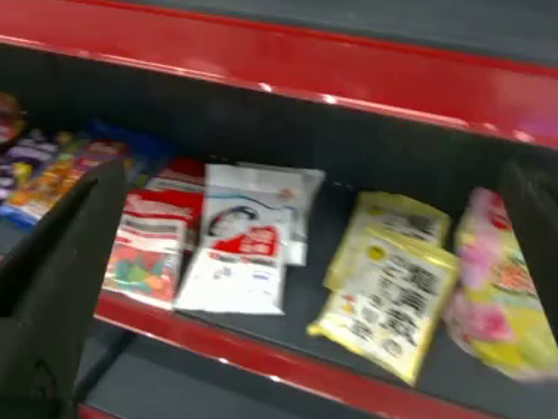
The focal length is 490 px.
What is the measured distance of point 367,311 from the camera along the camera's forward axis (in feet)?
1.949

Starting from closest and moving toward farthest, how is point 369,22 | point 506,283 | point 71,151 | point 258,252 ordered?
point 369,22, point 506,283, point 258,252, point 71,151

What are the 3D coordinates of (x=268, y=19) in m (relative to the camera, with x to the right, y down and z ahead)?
(-0.006, -0.110, 0.279)

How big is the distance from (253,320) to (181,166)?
1.046 feet

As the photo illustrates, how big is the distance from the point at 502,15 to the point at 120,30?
23.5 centimetres

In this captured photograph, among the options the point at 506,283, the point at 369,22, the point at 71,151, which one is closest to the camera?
the point at 369,22

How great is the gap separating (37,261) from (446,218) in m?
0.706

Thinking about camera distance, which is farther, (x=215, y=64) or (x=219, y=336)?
(x=219, y=336)

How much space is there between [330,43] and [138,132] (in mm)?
651

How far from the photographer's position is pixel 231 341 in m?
0.610

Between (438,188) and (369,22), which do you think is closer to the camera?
(369,22)

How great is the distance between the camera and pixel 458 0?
0.982ft

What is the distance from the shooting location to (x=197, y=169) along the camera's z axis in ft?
2.640

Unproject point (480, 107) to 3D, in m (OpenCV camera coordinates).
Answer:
(0.108, -0.055, 0.260)

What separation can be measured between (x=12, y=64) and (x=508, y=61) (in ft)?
2.813

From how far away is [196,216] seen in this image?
0.688 metres

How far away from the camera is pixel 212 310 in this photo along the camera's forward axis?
621 millimetres

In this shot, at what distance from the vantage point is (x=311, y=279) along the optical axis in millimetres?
656

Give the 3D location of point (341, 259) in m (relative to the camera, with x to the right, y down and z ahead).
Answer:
(0.085, 0.069, 0.663)

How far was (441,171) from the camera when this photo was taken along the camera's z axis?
701 millimetres

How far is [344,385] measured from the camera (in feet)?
1.908

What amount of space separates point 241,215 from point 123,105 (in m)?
0.320

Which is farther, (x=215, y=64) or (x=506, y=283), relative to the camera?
(x=506, y=283)
